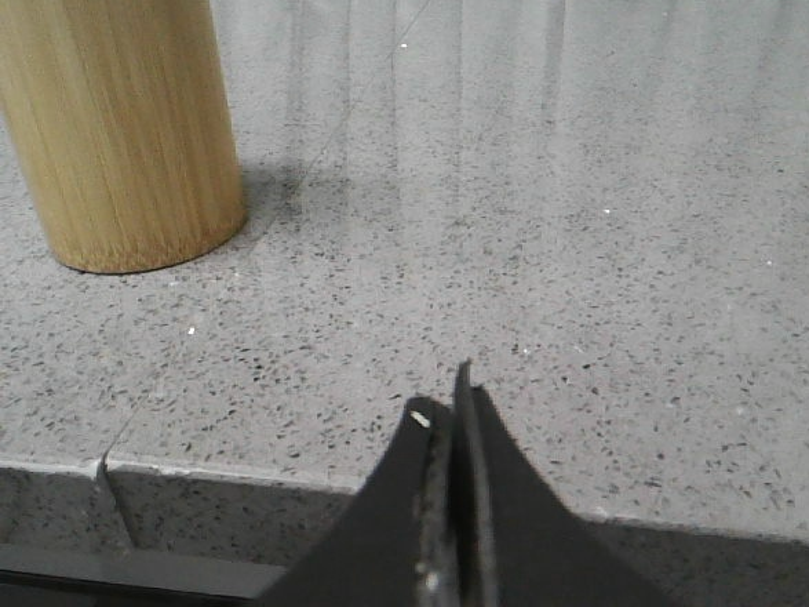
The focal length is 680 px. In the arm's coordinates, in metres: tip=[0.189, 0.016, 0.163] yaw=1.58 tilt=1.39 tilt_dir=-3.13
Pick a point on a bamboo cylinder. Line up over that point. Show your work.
Bamboo cylinder: at (115, 100)
Where the gripper would land: below the picture
Gap right in the picture ≈ -0.112 m
Gap up in the picture ≈ 0.144 m
Picture right, in the arm's axes = (cos(yaw), sin(yaw)) = (cos(1.58), sin(1.58)) = (-0.009, 1.000)
Picture up, in the arm's axes = (-sin(yaw), cos(yaw)) = (-1.000, -0.009)
Move = gap right × picture right + gap up × picture up = -0.112 × (-0.009, 1.000) + 0.144 × (-1.000, -0.009) = (-0.143, -0.113) m
New position = tip + move = (0.189, 0.016) + (-0.143, -0.113) = (0.046, -0.097) m
Distance to move = √((-0.143)² + (-0.113)²) = 0.182 m
Lined up before moving (within 0.02 m)? 0.182 ≥ 0.02, so no
